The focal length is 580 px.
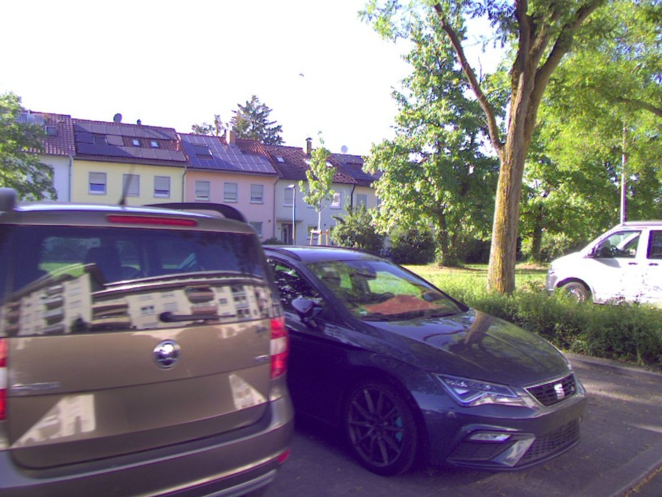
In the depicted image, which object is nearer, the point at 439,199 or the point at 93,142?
the point at 439,199

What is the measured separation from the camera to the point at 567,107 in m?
16.6

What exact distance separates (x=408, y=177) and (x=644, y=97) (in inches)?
562

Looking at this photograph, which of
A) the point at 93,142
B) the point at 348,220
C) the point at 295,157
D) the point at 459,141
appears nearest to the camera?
the point at 459,141

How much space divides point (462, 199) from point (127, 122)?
88.7 feet

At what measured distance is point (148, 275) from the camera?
2.32m

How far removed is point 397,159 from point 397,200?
9.21 ft

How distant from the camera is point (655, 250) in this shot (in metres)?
11.9

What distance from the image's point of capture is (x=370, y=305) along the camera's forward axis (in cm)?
460

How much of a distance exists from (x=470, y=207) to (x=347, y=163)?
2703 centimetres

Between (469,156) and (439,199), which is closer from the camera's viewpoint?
(469,156)

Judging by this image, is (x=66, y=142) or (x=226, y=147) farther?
(x=226, y=147)

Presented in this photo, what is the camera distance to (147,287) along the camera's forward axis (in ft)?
7.54

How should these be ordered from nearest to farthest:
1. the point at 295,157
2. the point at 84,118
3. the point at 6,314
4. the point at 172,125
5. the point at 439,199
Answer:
the point at 6,314 → the point at 439,199 → the point at 84,118 → the point at 172,125 → the point at 295,157

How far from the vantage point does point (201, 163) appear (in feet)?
136

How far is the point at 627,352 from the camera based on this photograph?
7582 millimetres

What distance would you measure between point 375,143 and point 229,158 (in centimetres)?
1730

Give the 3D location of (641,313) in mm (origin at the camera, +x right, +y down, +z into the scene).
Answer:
(4064, 818, 7876)

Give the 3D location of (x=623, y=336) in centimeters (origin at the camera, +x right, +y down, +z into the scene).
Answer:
(376, 109, 775)

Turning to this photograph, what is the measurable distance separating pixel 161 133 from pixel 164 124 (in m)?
2.04

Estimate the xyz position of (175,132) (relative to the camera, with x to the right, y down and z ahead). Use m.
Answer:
(-11.88, -8.52, 43.43)

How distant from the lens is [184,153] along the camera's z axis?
40.5 metres

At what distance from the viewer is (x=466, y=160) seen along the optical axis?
2894 centimetres
